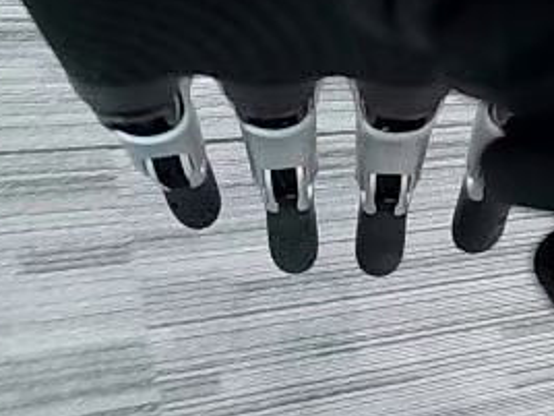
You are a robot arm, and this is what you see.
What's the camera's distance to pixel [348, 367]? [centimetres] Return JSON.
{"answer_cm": 59.6}
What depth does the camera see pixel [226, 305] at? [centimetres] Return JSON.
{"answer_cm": 58.9}
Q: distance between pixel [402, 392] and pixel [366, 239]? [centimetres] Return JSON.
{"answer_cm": 44.8}
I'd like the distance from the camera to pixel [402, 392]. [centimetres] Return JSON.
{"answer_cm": 60.0}
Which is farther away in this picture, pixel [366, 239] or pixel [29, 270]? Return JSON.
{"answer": "pixel [29, 270]"}
